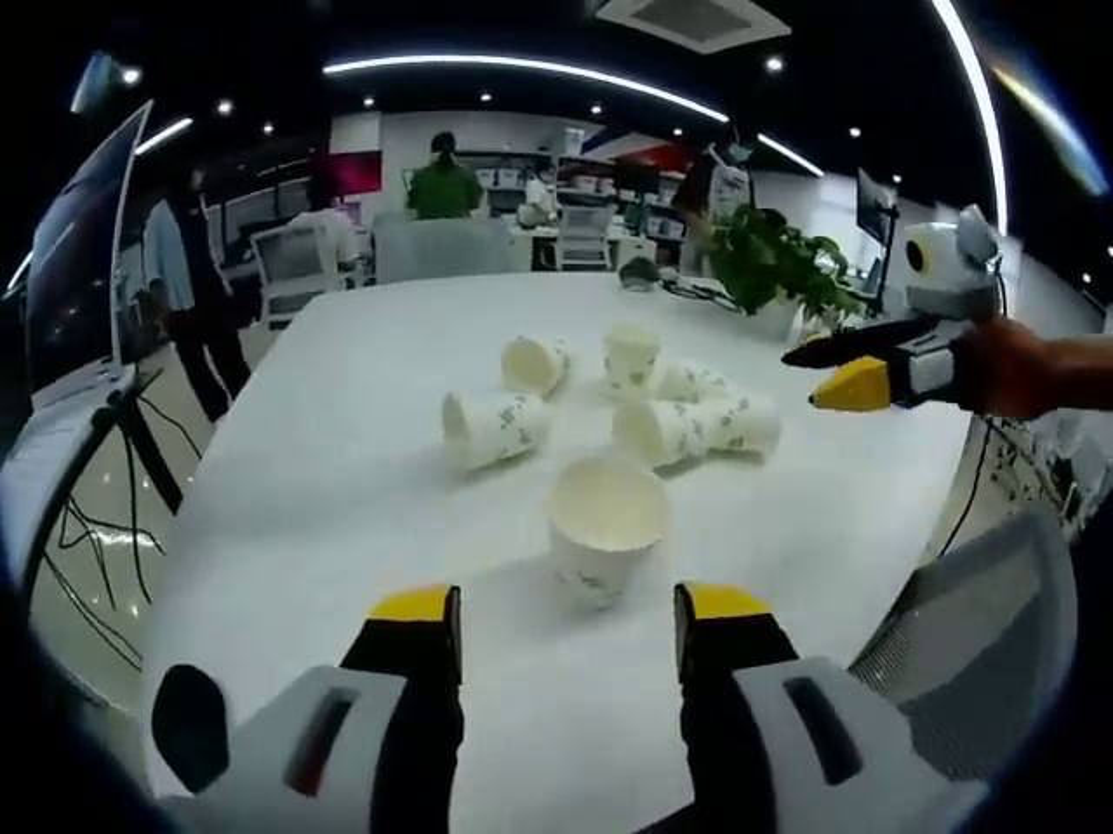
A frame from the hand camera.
> Along its longest axis, how long is the white paper cup at (x=489, y=426)?
(A) 9.5 centimeters
(B) 4.6 centimeters
(A)
> what is distance between the white paper cup at (x=489, y=426) and the potted plant at (x=778, y=270)
(A) 71.7 centimeters
(B) 123.6 centimeters
(C) 213.1 centimeters
(A)
> Edge to edge, how wide is the white paper cup at (x=489, y=426)?
(A) 3.6 centimeters
(B) 5.9 centimeters
(B)
> The potted plant at (x=778, y=270) or the white paper cup at (x=489, y=426), which one's closer?
(A) the potted plant
(B) the white paper cup
(B)
